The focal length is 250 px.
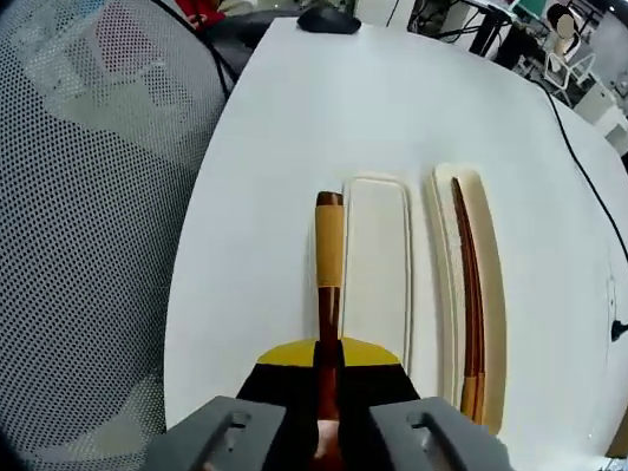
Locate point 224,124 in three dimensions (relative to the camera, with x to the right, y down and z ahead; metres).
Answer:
(-0.090, -0.110, 0.220)

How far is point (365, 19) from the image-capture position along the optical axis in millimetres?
1396

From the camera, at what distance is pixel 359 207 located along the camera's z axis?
0.633 ft

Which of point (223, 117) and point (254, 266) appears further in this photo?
point (223, 117)

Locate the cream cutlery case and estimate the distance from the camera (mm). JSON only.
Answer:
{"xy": [378, 270], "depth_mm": 177}

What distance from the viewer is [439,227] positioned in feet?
0.58

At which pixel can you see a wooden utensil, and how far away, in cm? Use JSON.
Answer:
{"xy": [329, 261], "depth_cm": 13.3}

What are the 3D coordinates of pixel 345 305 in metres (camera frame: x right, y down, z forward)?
(0.022, 0.048, 0.168)

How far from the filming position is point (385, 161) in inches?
8.27

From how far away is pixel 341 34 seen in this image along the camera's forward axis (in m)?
0.30

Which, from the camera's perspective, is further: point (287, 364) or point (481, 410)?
point (481, 410)

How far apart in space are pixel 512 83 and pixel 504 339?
480mm

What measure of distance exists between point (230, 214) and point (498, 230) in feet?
0.80

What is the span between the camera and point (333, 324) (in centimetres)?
12.2

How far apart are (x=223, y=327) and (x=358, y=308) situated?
0.10 metres

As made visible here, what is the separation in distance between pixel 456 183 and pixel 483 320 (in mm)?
122

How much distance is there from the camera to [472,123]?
23.8cm

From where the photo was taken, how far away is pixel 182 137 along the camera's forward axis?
0.20 metres

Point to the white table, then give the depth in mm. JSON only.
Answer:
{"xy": [287, 129], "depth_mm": 219}

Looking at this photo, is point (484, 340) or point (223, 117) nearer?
point (484, 340)
